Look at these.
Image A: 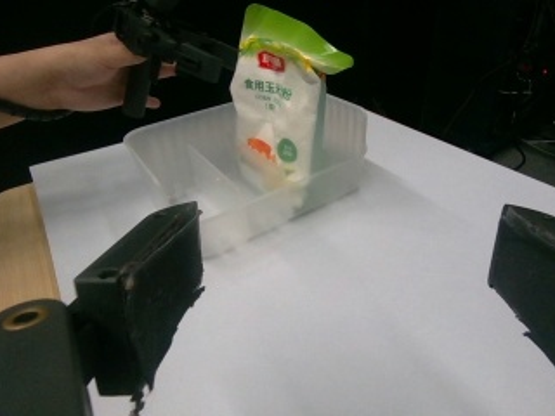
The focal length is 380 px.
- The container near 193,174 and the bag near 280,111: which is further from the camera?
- The container.
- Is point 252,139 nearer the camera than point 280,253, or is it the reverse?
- Point 280,253.
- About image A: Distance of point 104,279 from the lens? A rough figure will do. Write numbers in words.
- Seven centimetres.
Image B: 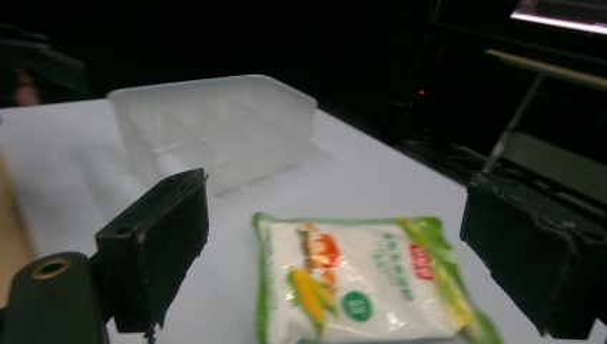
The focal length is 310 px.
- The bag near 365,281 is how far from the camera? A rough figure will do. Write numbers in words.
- Twenty-seven centimetres.
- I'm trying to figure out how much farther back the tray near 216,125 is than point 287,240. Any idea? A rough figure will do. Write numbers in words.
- Thirteen centimetres.
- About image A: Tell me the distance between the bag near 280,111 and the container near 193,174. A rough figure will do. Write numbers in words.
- Fourteen centimetres.
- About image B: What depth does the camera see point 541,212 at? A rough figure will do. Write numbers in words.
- Seven centimetres.
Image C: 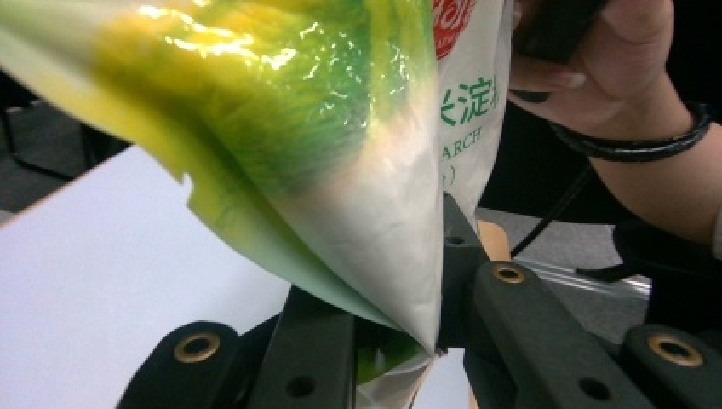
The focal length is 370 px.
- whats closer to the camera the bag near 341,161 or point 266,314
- The bag near 341,161.
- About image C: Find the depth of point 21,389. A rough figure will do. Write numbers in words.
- Twenty-seven centimetres.
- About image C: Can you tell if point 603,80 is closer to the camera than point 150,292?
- Yes.
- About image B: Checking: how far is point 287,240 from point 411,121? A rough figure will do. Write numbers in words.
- One hundred ninety-six centimetres.
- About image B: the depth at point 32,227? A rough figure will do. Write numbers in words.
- Twenty-nine centimetres.
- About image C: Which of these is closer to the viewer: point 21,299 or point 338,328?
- Point 338,328.
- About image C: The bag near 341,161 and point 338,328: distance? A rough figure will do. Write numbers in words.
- Three centimetres.
